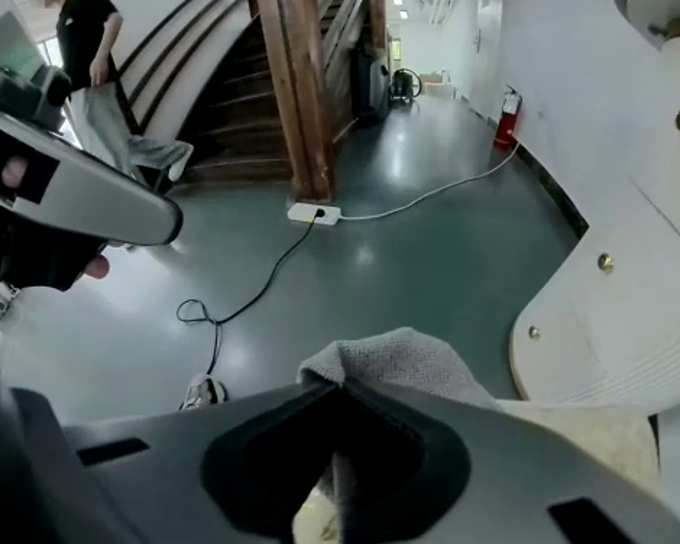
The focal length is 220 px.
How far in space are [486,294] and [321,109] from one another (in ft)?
2.855

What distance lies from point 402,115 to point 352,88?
851 millimetres

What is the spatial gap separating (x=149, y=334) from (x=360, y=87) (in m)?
2.199

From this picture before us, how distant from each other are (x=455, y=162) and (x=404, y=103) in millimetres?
2176

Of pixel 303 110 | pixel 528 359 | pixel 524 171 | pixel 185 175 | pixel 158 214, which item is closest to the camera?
pixel 158 214

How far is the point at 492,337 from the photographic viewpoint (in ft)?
1.675

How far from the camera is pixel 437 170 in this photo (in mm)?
1149

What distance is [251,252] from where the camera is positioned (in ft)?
2.646

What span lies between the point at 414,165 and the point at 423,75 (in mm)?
3603

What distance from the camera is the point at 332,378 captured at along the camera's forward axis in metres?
0.104

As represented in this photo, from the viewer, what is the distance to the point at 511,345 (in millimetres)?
459

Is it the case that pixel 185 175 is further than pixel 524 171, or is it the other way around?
pixel 185 175

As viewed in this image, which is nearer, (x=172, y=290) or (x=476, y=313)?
(x=476, y=313)

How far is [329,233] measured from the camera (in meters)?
0.836

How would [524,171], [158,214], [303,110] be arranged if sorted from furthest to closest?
[524,171] > [303,110] > [158,214]

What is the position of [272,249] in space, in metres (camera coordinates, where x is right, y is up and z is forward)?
(-0.255, 0.085, 0.805)

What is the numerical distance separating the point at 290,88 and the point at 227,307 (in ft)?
2.613

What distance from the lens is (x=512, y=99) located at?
3.585 feet

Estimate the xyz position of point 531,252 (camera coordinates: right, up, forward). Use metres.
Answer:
(0.741, 0.073, 0.683)

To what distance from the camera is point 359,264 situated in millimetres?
724

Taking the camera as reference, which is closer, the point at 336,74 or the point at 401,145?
the point at 336,74

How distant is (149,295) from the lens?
2.338 feet

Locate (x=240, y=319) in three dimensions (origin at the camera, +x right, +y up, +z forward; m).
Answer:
(-0.300, -0.143, 0.623)
